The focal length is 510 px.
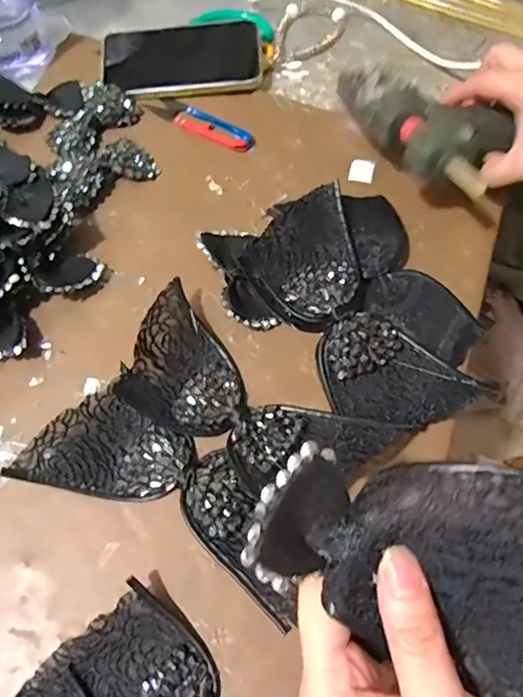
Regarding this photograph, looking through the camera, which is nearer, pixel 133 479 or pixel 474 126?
pixel 133 479

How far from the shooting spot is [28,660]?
30.8 cm

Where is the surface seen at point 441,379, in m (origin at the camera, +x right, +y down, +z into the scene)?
(0.128, 0.022, 0.365)

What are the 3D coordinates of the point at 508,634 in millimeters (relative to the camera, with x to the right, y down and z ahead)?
(93, 108, 190)

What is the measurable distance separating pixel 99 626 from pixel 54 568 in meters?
0.05

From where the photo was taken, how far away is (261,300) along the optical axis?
0.41 m

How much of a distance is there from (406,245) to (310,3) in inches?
12.42

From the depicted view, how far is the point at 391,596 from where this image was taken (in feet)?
0.63

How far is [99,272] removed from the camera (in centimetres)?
41.5

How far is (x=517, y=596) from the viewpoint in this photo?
0.19 metres

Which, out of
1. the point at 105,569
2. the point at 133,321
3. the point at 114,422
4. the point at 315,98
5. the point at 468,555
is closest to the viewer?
the point at 468,555

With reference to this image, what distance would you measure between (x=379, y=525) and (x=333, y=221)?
0.28 metres

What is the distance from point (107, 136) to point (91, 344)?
216mm

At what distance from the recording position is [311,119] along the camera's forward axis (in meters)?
0.50

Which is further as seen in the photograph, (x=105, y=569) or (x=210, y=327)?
(x=210, y=327)

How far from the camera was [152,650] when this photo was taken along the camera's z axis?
308 mm

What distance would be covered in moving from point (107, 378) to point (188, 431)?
7.7 cm

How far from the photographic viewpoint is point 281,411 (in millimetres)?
367

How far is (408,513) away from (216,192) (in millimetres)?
350

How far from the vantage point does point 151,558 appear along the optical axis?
1.092 feet

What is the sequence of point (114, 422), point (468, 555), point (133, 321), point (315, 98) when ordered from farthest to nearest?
point (315, 98)
point (133, 321)
point (114, 422)
point (468, 555)

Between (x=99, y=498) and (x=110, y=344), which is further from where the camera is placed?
(x=110, y=344)

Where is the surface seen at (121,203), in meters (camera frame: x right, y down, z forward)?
(-0.127, -0.131, 0.465)
